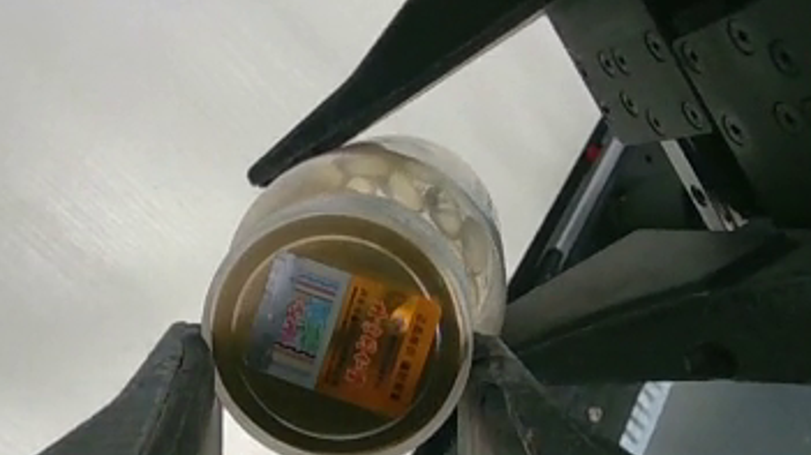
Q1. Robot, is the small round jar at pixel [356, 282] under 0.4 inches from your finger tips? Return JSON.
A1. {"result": false}

